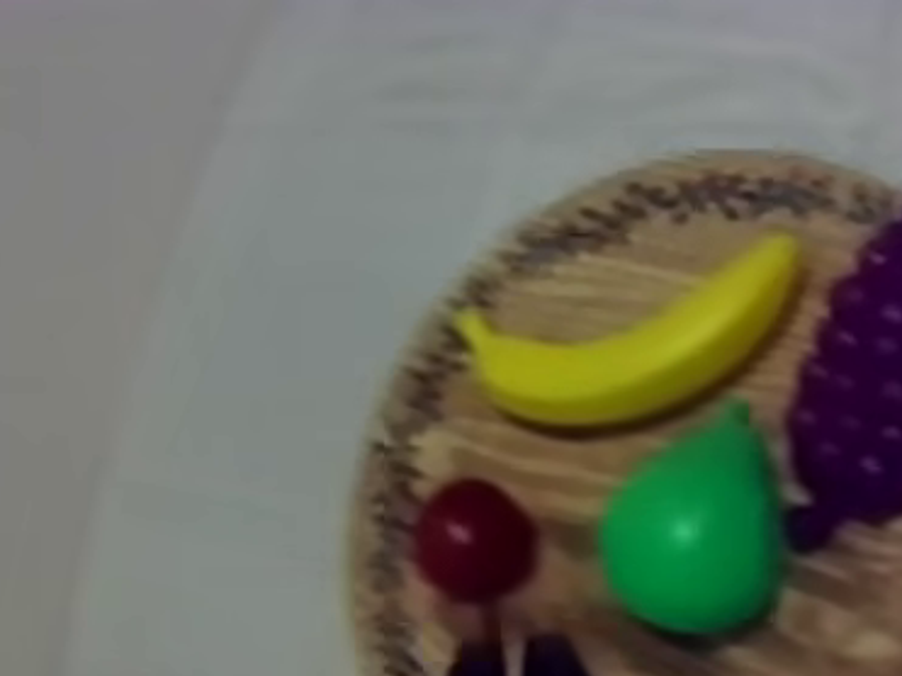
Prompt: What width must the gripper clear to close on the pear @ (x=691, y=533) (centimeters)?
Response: 7.2

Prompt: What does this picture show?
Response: It shows several toy-like fruits on a round, wood-patterned surface, seen from above.

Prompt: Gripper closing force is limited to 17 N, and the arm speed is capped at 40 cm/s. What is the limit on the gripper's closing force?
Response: The gripper's closing force is limited to 17 N.

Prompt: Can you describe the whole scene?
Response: A round, wood-patterned board or plate with a dark speckled border sits on a pale surface. On it are a yellow banana, a green pear, a dark red round fruit and a purple bunch of grapes that is partly cut off at the right. Two dark gripper tips are visible at the bottom edge.

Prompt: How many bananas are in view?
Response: There is one banana.

